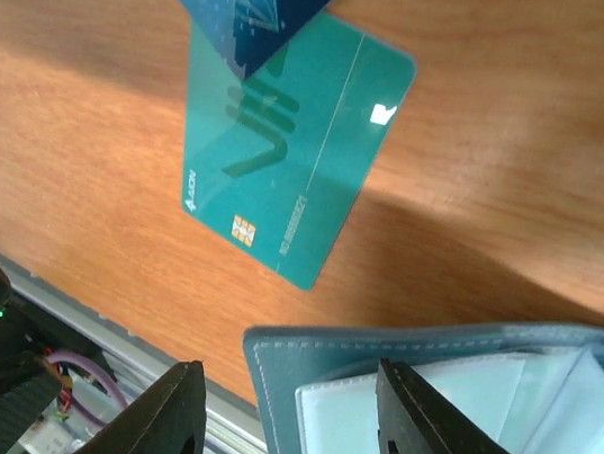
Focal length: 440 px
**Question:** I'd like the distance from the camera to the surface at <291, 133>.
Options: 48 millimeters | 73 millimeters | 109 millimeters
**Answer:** 109 millimeters

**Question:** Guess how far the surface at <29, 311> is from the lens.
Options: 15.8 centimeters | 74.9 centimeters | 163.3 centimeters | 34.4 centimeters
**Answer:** 34.4 centimeters

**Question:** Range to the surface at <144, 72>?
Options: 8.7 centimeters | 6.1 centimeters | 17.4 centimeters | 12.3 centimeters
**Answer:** 12.3 centimeters

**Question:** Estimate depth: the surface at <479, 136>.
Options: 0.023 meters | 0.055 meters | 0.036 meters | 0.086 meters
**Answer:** 0.086 meters

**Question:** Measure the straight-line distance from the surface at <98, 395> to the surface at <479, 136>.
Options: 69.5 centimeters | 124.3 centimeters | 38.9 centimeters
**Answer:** 38.9 centimeters

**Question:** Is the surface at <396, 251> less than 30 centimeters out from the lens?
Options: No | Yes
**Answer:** Yes

